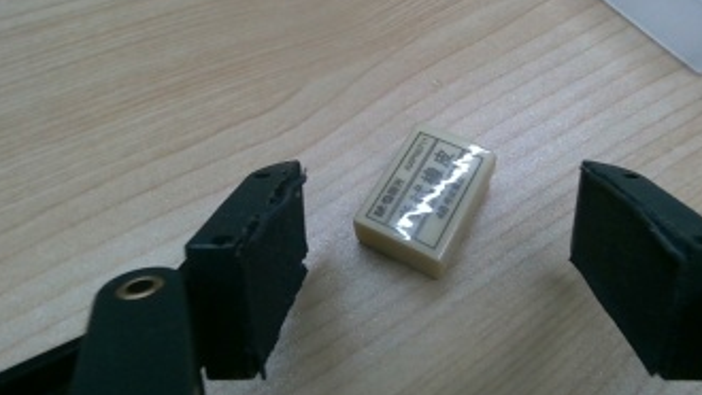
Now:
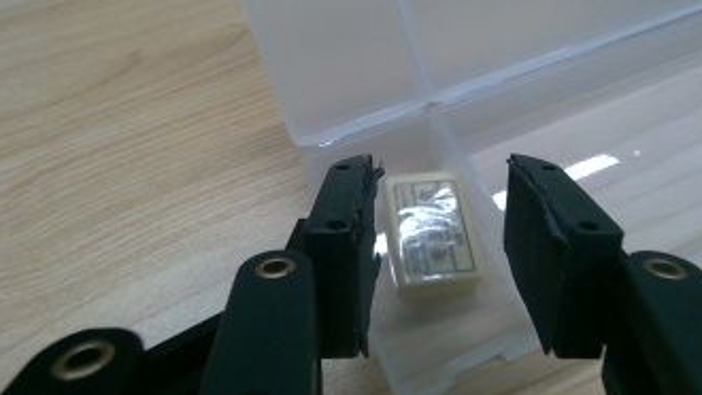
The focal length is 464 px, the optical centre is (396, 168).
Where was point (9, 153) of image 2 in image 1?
out of view
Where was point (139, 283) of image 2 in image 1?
[443, 29]
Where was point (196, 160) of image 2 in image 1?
out of view
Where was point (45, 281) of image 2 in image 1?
[361, 35]
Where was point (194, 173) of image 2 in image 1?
out of view
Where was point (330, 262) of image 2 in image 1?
on the gripper
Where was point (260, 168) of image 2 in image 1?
out of view
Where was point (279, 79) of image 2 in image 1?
out of view
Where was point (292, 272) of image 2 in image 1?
on the gripper
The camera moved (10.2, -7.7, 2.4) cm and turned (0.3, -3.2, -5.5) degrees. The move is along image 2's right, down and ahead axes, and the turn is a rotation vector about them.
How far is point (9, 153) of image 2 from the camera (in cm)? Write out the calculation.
Match in image 1: out of view, so can't triangulate
Depth ≈ 15.5 cm
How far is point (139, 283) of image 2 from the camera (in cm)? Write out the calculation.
Match in image 1: (443, 29)
Lens distortion: small
Without the rotation = (443, 29) rotated by (-0.3, 3.2, 5.5) degrees = (482, 37)
Parallax in x = 482 - 139 = 343 px
Pixels from centre = 482 - 396 = 86 px
Depth = (focal length · move right - pixels from centre · move ahead) / parallax = (464 · 10.2 - 86 · 2.4) / 343 = (4732.8 - 206.4) / 343 = 4526.4 / 343 = 13.2 cm
